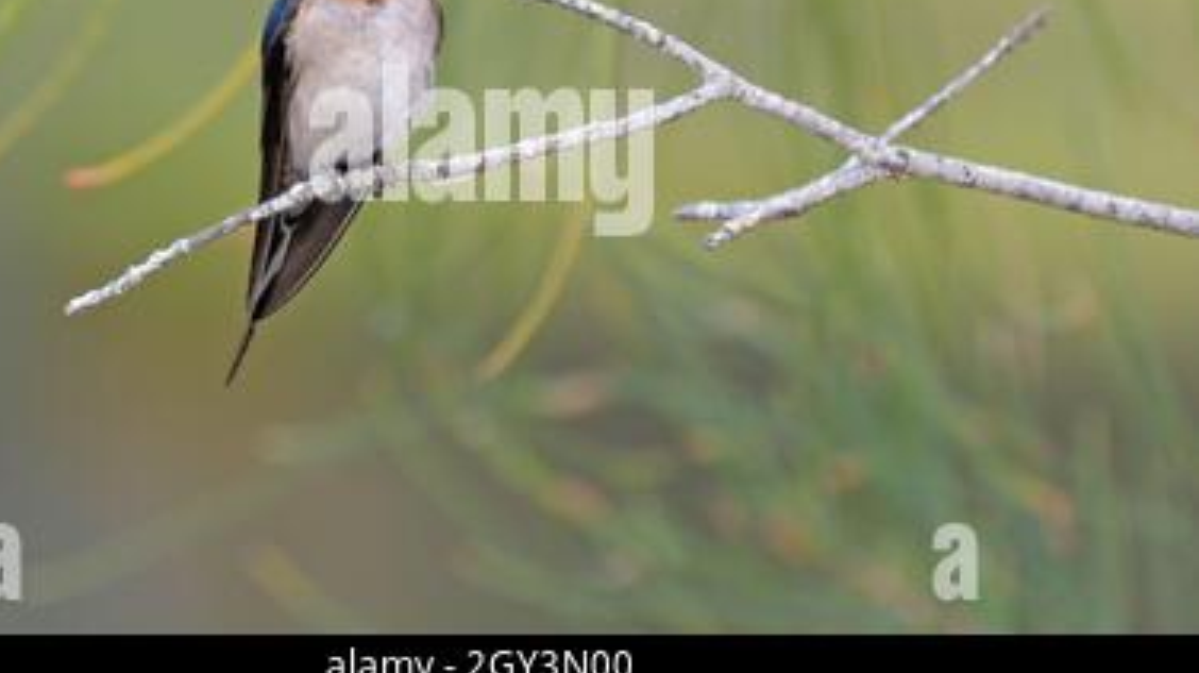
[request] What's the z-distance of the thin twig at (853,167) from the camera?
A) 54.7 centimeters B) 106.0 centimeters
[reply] B)
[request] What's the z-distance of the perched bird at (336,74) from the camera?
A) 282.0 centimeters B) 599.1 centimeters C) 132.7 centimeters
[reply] C)
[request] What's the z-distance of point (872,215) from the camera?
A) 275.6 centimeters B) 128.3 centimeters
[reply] B)
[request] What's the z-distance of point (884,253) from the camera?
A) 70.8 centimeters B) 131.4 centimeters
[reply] B)
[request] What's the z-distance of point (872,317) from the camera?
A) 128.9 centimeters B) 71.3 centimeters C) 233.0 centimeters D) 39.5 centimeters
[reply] A)
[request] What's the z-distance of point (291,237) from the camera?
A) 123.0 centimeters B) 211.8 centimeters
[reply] A)
